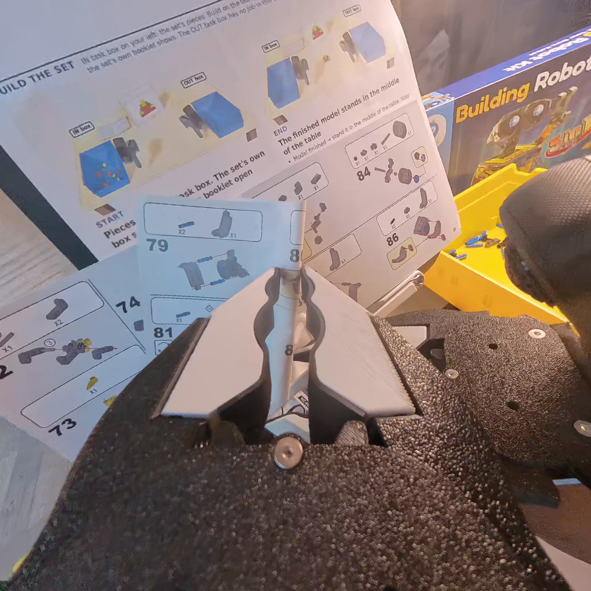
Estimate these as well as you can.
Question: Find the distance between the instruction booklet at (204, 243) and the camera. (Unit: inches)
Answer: Around 5.8 in.

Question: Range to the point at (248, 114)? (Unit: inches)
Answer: Around 6.8 in.

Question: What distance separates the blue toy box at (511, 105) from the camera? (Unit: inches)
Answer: Around 13.1 in.

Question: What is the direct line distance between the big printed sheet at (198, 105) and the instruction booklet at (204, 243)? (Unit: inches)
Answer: Around 3.7 in.

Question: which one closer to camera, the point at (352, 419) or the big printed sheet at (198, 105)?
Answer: The point at (352, 419).

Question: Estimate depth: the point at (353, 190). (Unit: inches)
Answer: Around 8.0 in.

